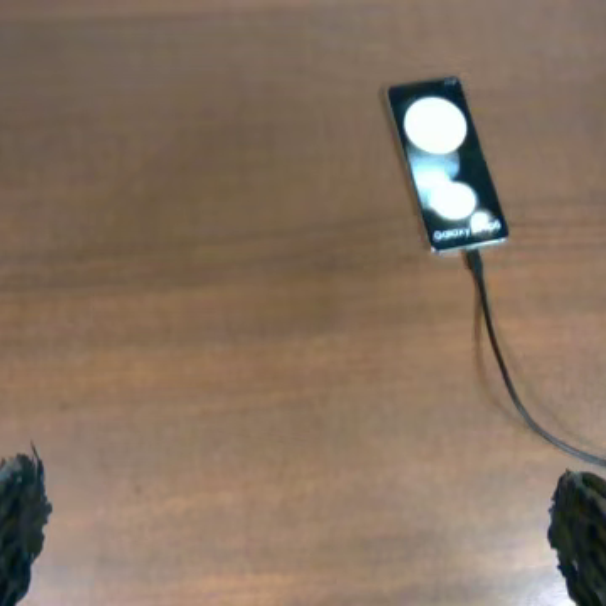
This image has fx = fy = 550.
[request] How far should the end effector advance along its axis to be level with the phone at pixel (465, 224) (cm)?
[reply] The phone at pixel (465, 224): 38.2 centimetres.
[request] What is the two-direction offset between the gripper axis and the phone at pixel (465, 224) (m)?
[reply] In gripper coordinates, pointing the fingers straight at the phone at pixel (465, 224) calls for a shift of 0.132 metres to the right and 0.073 metres down.
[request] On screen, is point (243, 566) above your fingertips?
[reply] No.
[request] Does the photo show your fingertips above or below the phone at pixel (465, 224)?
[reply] In the photo, the fingertips are below the phone at pixel (465, 224).
